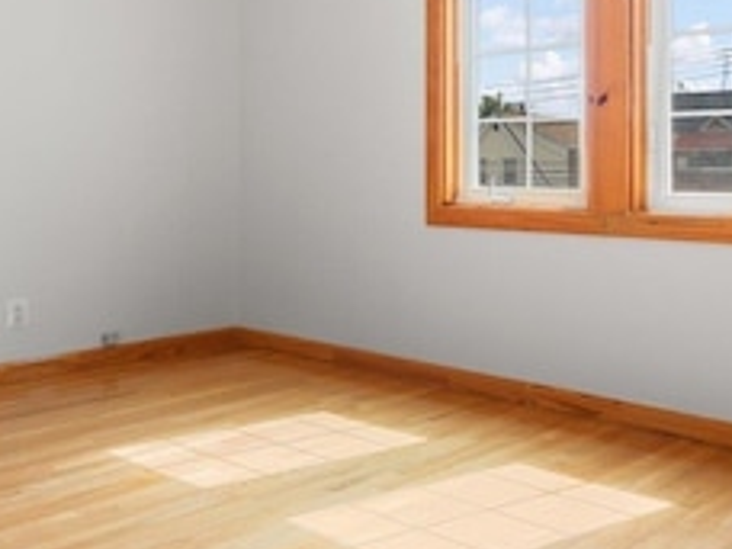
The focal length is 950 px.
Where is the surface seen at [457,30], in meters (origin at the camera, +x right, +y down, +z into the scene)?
(0.44, -1.15, 4.31)

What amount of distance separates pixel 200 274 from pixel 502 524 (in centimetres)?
294

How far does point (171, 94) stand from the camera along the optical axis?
5086mm

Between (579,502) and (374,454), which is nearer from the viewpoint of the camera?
(579,502)

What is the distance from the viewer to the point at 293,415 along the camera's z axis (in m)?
3.96

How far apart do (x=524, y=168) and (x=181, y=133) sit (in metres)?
1.98

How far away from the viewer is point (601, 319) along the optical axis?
374cm

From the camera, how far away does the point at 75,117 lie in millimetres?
4737

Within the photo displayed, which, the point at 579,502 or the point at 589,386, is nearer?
the point at 579,502

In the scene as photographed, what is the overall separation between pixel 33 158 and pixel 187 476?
2.09m

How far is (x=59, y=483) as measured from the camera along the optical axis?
319 centimetres

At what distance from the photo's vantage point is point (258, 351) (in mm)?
5311

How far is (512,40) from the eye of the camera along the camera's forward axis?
4161 millimetres

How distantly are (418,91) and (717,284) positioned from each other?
1737mm

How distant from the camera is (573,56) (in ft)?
12.8

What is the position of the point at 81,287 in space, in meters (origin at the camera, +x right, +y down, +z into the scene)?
(-1.38, 0.04, 4.84)

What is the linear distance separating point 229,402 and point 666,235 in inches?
77.3

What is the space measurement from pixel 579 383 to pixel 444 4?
1.82m

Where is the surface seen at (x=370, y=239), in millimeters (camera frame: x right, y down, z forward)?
(39, -189, 4700)

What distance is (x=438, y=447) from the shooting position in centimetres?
348

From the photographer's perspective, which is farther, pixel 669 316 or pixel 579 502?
pixel 669 316
